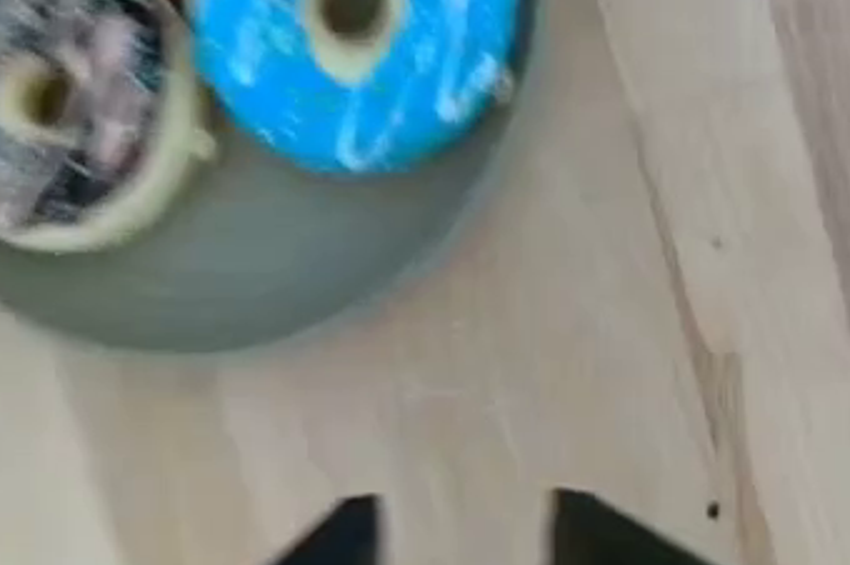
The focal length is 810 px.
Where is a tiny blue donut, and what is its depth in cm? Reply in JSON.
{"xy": [356, 11], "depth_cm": 18.4}
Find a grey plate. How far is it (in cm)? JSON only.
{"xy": [278, 246], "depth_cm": 22.3}
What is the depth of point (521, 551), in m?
0.23
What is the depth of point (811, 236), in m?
0.22
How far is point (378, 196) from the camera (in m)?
0.22
